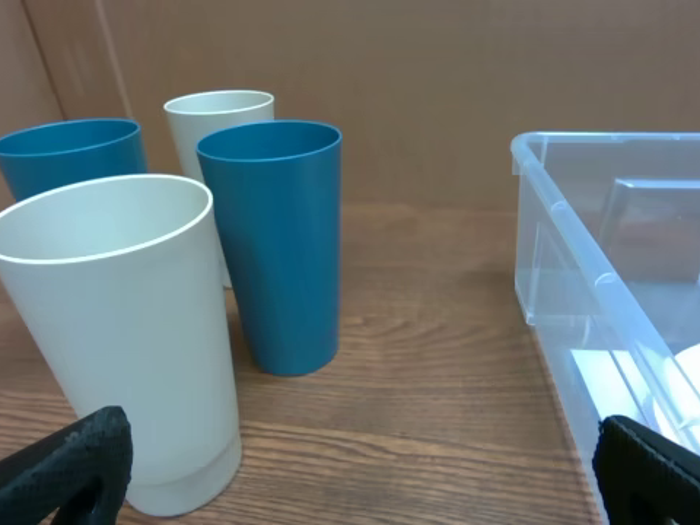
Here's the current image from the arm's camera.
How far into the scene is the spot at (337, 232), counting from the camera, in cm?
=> 31.5 centimeters
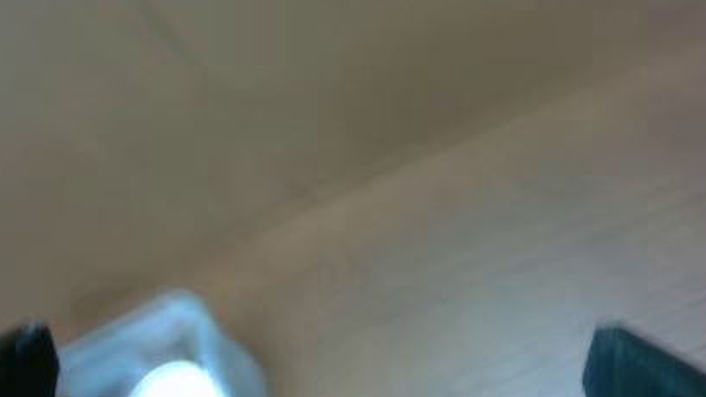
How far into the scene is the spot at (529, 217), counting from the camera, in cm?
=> 57.1 centimeters
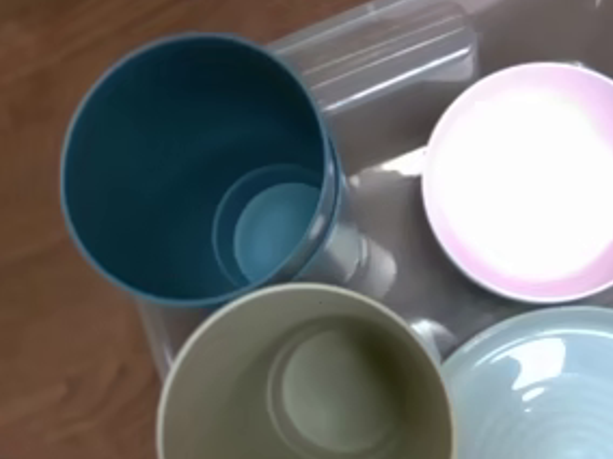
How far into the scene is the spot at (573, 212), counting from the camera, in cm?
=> 34.3 centimeters
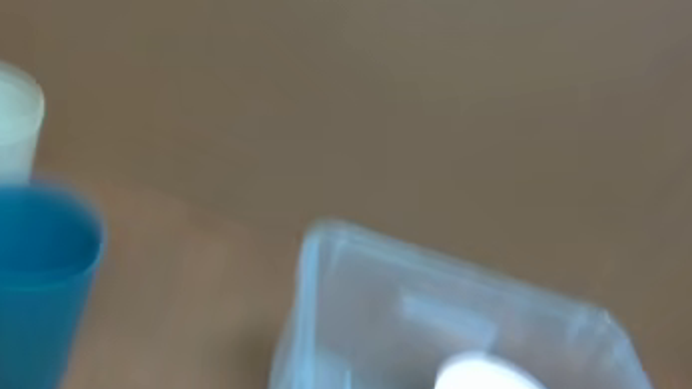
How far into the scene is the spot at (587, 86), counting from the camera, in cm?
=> 61.0 centimeters
